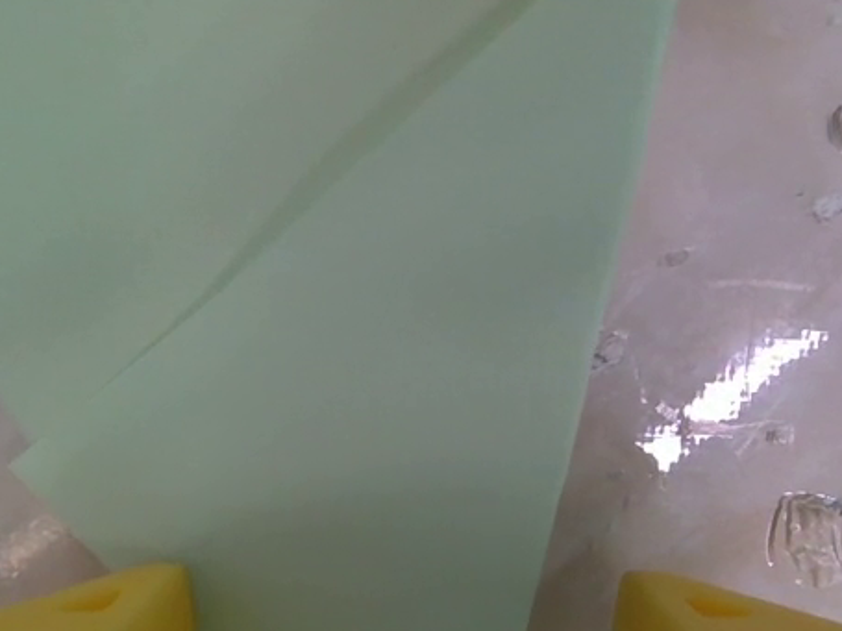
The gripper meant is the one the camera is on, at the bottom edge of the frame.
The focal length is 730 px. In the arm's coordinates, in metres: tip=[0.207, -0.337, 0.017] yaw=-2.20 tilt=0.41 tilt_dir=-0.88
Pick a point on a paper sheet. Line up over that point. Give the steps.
Paper sheet: at (343, 441)
Where the gripper would land: (401, 587)
Error right in the image: about -0.008 m
Error up in the image: about 0.021 m
Image right, in the arm's axes = (cos(yaw), sin(yaw)) = (cos(-2.20), sin(-2.20)) = (-0.589, -0.808)
Image up, in the arm's axes = (-sin(yaw), cos(yaw)) = (0.808, -0.589)
Move = error right * image right + error up * image up = -0.008 * (-0.589, -0.808) + 0.021 * (0.808, -0.589) = (0.022, -0.006) m
Target = tip + move = (0.207, -0.337) + (0.022, -0.006) = (0.229, -0.343) m
Length of the move = sqrt(0.022^2 + (-0.006)^2) = 0.023 m
Lined up already (within 0.02 m)? 0.023 >= 0.02, so no
